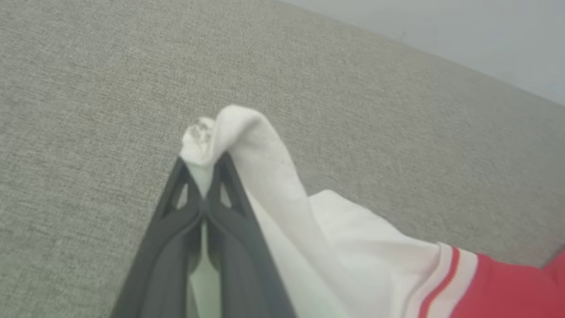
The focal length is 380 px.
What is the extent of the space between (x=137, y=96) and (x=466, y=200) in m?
0.193

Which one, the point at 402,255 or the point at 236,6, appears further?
the point at 236,6

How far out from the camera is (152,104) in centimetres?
18.5

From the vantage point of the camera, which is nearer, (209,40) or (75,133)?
(75,133)

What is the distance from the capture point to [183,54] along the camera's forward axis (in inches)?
8.82

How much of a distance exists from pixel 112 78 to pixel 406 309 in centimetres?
17.4

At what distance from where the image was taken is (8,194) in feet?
0.417

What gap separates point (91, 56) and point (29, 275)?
12.6cm

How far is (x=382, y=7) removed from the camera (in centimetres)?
57.2

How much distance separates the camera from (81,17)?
21.2 cm

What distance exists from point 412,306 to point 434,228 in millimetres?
57

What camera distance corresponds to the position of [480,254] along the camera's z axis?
0.625ft

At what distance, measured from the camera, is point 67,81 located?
0.565ft

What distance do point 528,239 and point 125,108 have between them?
23.2 centimetres

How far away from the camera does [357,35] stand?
0.354m

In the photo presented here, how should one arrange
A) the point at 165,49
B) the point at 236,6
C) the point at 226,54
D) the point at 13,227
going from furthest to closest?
1. the point at 236,6
2. the point at 226,54
3. the point at 165,49
4. the point at 13,227

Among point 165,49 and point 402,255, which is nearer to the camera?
point 402,255

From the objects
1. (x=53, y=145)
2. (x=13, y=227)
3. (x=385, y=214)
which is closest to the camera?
(x=13, y=227)

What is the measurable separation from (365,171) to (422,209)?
1.36 inches

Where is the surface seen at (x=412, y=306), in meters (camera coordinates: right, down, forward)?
(0.051, 0.058, 0.162)

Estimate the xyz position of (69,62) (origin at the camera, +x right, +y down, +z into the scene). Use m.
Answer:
(-0.113, -0.052, 0.182)

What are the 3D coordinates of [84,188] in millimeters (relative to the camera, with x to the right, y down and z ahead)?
(-80, 12, 141)

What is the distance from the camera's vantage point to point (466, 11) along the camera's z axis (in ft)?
1.901
